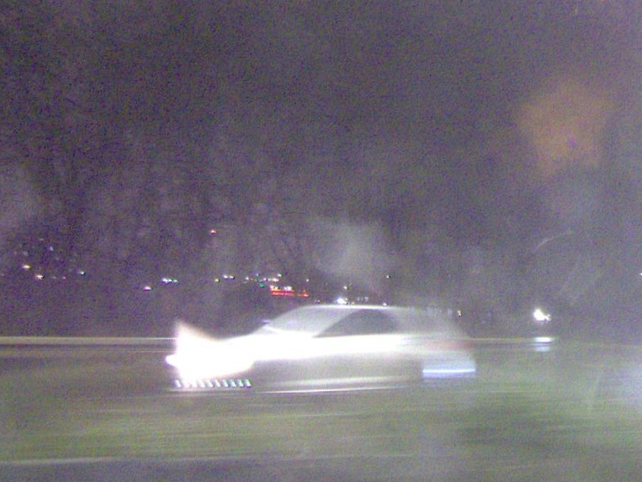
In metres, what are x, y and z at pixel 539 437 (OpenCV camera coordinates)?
(1.01, 0.87, 3.84)

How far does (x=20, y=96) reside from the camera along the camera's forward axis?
43700mm

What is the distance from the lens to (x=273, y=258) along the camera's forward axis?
17826mm

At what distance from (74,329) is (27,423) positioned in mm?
13283

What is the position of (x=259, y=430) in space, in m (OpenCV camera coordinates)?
(-0.24, 0.73, 3.53)

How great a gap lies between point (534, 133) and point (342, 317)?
9.00 metres

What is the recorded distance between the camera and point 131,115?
85.1 feet

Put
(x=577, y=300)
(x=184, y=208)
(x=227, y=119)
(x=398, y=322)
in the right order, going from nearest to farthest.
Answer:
(x=398, y=322)
(x=227, y=119)
(x=577, y=300)
(x=184, y=208)

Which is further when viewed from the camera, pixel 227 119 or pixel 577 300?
pixel 577 300

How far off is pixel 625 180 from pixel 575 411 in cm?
2339

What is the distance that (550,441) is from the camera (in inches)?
155

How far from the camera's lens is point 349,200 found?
20.5 m

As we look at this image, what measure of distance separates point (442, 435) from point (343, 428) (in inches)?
17.2

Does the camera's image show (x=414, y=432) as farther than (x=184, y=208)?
No

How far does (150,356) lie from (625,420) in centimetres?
1213

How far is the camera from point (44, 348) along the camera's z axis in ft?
45.7

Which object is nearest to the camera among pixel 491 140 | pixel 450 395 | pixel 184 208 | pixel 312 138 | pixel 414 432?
pixel 414 432

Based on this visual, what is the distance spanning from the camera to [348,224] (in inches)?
759

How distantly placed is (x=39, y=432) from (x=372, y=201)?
1861cm

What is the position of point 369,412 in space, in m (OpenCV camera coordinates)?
(0.23, 0.77, 4.03)

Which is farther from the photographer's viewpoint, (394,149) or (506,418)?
(394,149)

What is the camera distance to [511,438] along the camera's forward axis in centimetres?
385

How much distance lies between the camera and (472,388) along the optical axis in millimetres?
4104
